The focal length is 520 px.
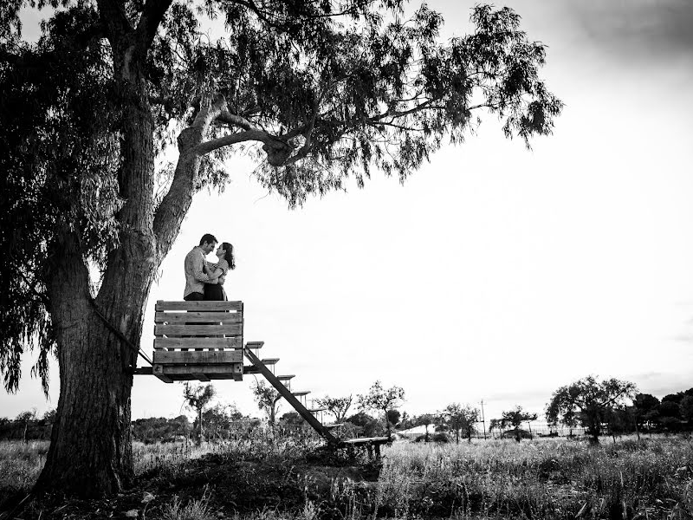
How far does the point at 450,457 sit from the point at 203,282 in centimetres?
573

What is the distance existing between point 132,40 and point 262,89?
2.09 meters

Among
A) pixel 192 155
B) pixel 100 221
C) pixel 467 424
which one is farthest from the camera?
pixel 467 424

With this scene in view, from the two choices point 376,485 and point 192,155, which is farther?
point 192,155

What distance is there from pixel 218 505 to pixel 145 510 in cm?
72

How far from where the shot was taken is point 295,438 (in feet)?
32.1

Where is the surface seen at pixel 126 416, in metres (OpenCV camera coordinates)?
(-2.66, 1.89, 6.22)

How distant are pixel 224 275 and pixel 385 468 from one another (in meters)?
3.63

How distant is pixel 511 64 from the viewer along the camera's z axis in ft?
31.2

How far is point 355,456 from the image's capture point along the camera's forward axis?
8376 millimetres

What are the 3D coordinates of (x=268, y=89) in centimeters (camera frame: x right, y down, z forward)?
(-128, -277, 841)

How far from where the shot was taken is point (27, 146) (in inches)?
236

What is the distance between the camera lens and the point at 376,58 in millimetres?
9041

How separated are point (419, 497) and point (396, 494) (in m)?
0.33

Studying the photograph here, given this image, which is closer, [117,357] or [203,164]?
[117,357]

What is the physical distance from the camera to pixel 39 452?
1140 cm

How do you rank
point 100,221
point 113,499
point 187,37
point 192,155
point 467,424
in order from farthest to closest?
point 467,424
point 187,37
point 192,155
point 100,221
point 113,499

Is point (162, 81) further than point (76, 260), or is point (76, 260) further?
point (162, 81)

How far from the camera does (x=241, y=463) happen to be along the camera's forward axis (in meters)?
6.90

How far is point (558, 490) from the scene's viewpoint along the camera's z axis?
251 inches

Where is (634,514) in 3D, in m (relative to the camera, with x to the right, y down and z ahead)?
(2.94, 2.59, 5.29)

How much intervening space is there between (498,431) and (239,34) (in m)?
47.0

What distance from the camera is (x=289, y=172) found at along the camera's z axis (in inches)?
431
